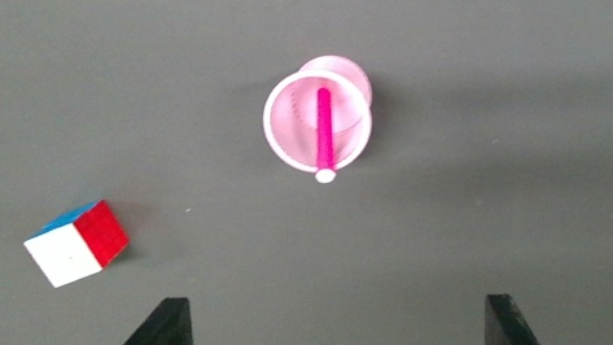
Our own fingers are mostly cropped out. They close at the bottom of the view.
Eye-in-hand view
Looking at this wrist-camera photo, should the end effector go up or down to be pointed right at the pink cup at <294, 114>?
Up.

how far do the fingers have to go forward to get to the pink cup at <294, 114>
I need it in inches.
13.5 inches.

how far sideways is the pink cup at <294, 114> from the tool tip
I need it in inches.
Left by 2.6 inches.

